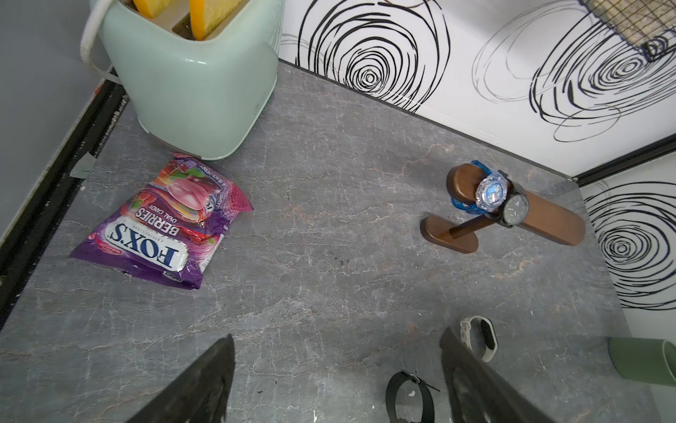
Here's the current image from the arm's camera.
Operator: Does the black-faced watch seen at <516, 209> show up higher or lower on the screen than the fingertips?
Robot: Higher
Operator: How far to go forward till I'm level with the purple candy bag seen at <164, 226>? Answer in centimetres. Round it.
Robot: Approximately 17 cm
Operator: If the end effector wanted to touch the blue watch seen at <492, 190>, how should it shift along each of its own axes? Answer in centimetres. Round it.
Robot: 20 cm to the right, 2 cm down and 22 cm forward
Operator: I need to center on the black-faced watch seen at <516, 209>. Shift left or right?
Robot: Right
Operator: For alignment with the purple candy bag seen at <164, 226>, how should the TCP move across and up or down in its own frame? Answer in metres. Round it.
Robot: 0.19 m to the left and 0.04 m down
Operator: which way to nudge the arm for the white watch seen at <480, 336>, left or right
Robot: Right
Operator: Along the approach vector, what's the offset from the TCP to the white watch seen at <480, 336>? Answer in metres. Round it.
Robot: Approximately 0.22 m
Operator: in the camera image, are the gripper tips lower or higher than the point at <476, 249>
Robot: Lower
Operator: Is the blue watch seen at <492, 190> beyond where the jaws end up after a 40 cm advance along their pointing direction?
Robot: No
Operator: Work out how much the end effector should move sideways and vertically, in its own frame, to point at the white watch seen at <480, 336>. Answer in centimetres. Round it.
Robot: 25 cm to the right and 28 cm down
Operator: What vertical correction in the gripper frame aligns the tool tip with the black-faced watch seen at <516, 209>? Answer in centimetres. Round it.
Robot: 5 cm down
